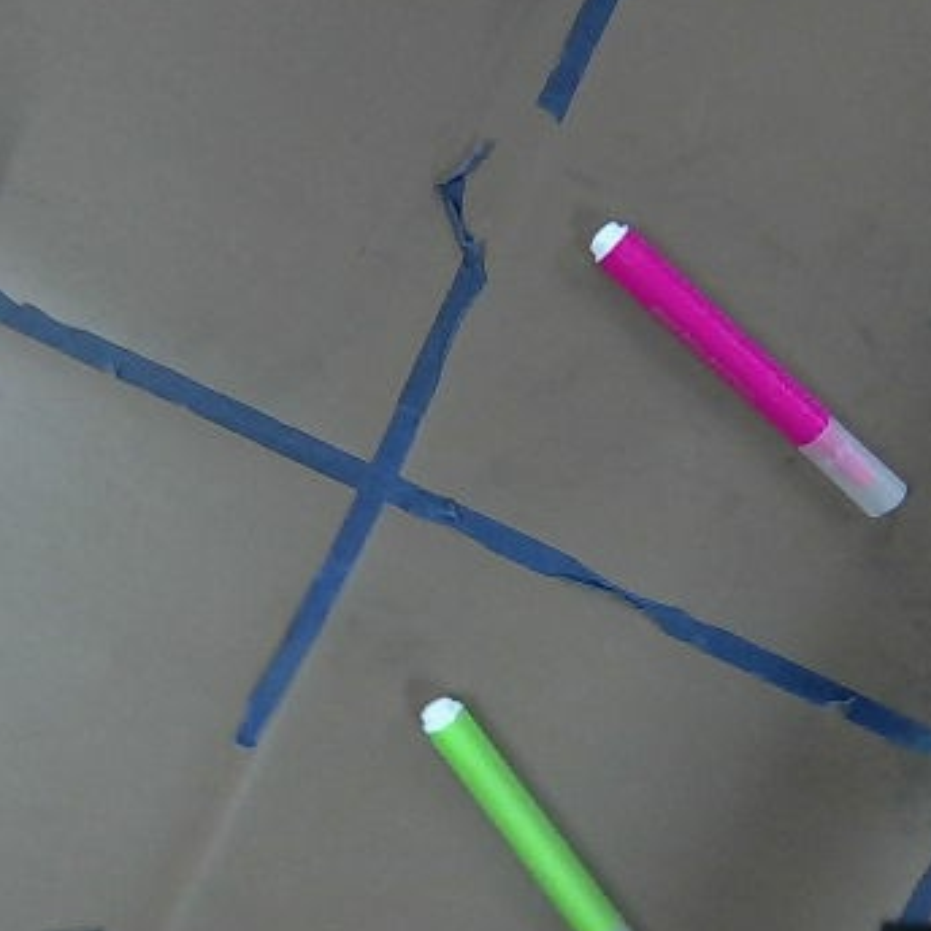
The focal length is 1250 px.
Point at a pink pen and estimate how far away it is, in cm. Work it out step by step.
Location: (623, 250)
Edge pixels: (599, 231), (895, 505)
Size in pixels = √((895 − 599)² + (505 − 231)²) = 403 px
Actual size ≈ 13.5 cm
Depth = focal length × actual size / size in pixels = 1250 × 13.5 / 403 = 41.9 cm
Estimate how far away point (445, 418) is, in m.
0.421
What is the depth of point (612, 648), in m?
0.429
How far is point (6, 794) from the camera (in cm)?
42.9
